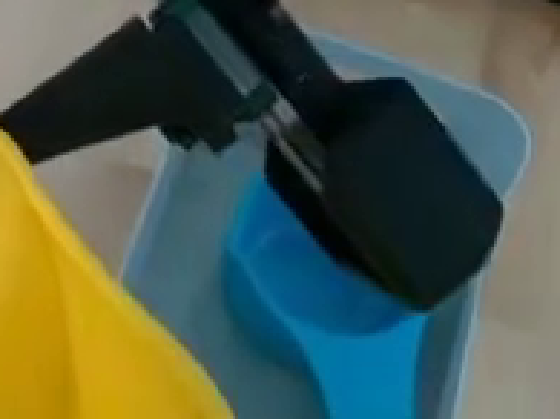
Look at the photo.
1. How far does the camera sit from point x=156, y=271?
Estimated at 41.7 cm.
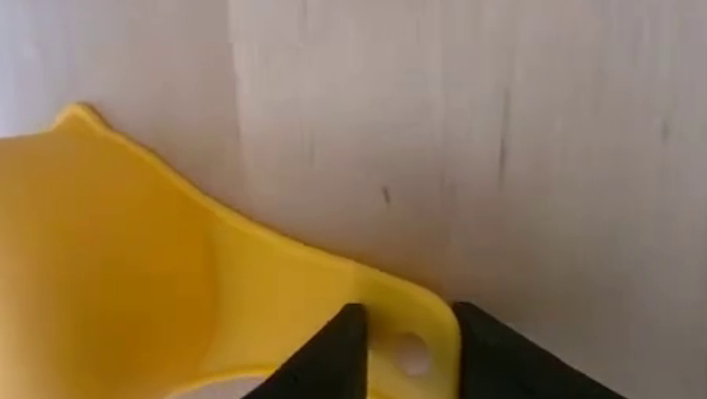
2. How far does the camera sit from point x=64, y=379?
Estimated at 8.5 cm.
